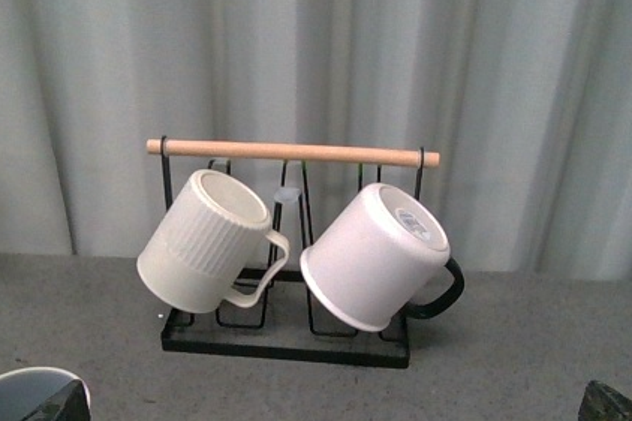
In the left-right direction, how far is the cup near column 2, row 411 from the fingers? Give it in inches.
Left 7.2 in.
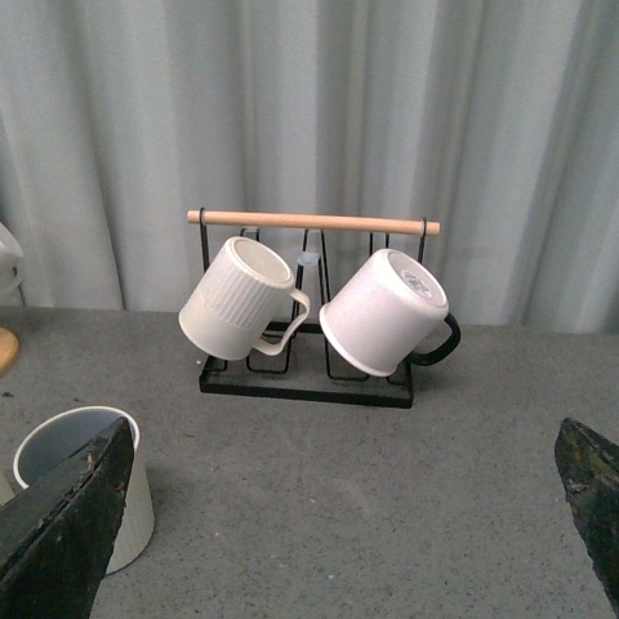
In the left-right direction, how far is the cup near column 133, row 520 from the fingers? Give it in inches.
Left 4.8 in.
